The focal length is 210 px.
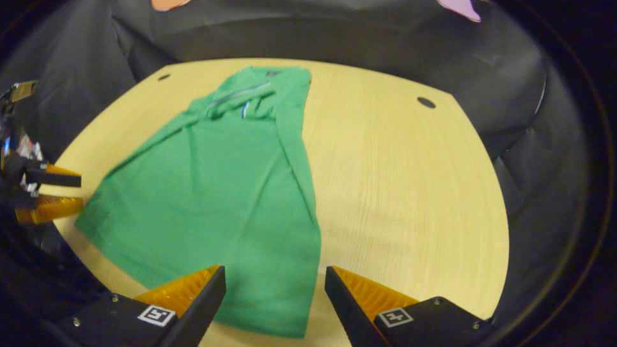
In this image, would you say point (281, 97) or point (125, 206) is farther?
point (281, 97)

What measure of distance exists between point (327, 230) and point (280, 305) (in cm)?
10.4

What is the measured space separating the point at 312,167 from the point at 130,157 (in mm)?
316

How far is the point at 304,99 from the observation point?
0.380m

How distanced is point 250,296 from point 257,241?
67mm

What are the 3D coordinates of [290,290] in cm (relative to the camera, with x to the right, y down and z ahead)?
(-1.3, 12.9, 16.9)

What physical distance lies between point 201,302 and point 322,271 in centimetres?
13.4

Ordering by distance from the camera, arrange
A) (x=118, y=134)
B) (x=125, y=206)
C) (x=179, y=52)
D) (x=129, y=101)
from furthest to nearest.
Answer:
(x=179, y=52) > (x=129, y=101) > (x=118, y=134) > (x=125, y=206)

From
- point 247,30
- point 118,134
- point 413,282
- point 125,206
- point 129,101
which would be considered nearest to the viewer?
point 413,282

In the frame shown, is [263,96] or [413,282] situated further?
[263,96]

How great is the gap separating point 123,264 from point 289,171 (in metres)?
0.269

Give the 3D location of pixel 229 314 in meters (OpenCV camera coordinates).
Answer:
(-0.071, 0.158, 0.143)

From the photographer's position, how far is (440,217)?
0.232 metres

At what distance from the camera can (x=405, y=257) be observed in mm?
197

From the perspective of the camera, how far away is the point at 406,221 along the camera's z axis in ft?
0.745

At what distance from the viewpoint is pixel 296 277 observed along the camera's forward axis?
0.584 ft

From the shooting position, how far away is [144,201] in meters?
0.212

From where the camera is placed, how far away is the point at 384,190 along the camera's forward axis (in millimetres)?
255

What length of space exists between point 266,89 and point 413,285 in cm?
44.2

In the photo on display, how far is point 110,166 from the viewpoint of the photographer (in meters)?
0.246

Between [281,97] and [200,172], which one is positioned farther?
[281,97]

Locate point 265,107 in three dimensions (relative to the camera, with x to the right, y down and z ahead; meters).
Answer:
(-0.076, -0.138, 0.350)

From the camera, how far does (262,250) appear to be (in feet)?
0.636
